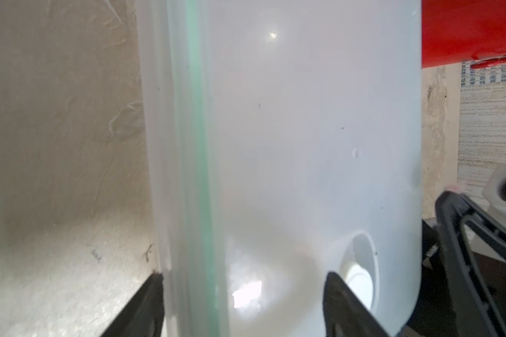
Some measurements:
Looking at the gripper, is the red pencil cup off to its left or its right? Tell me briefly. The answer is right.
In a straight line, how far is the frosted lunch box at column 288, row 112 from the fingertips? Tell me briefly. The gap is 0.063 meters.
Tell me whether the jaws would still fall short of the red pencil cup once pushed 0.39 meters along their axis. No.
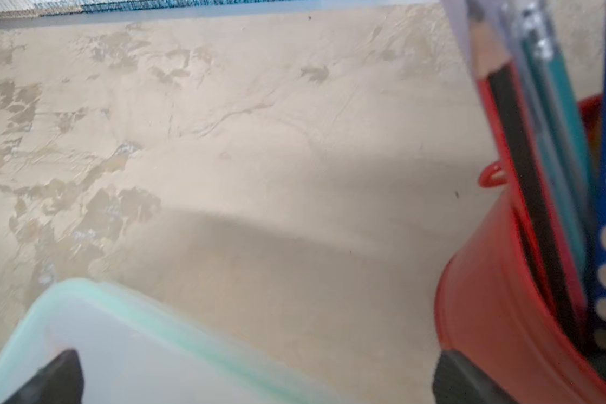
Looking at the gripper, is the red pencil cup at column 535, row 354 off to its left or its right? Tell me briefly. The answer is right.
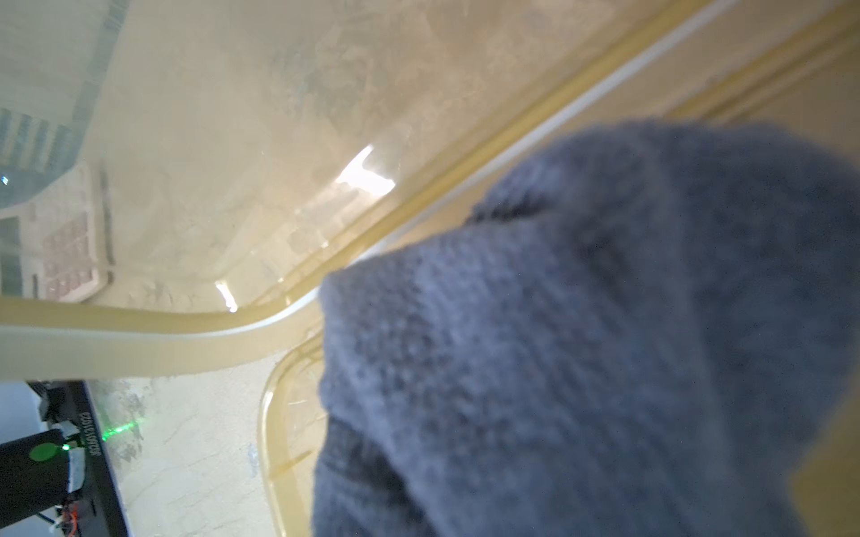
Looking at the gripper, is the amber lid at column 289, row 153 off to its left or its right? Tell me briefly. The answer is left.
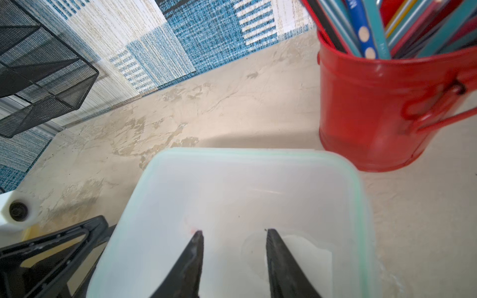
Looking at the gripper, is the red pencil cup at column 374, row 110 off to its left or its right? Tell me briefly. The answer is right.
